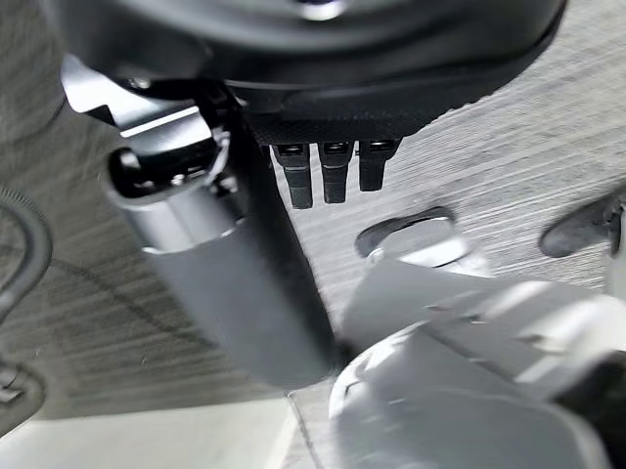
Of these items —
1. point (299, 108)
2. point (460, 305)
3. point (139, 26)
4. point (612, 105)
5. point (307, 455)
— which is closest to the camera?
point (139, 26)

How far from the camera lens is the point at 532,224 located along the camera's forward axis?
1.806 ft

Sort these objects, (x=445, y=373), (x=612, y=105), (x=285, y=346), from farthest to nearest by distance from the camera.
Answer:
(x=612, y=105) > (x=445, y=373) > (x=285, y=346)

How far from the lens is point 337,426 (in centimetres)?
12.1

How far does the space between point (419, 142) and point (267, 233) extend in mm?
580

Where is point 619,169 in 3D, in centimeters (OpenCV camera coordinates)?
(52.4, -12.5, 49.5)

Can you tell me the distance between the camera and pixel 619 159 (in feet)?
1.613

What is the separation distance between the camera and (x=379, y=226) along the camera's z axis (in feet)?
2.021

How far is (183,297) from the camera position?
0.072 meters

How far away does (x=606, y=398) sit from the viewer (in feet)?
0.280

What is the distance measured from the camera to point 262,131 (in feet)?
0.249

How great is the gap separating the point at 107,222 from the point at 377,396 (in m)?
0.929

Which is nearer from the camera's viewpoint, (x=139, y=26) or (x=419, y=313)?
(x=139, y=26)

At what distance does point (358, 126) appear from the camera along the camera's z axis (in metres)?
0.074

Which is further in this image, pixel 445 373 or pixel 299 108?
pixel 445 373

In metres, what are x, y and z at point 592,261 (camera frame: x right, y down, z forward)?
(0.514, 0.033, 0.537)

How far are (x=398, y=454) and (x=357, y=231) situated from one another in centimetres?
55.3

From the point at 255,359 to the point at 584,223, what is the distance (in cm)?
64.5

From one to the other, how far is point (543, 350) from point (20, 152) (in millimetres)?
1256

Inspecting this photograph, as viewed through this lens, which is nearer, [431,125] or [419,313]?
[419,313]

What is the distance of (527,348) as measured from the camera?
112 millimetres

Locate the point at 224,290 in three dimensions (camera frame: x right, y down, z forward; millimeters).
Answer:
(-20, 11, 70)

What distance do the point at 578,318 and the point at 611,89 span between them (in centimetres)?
59.8
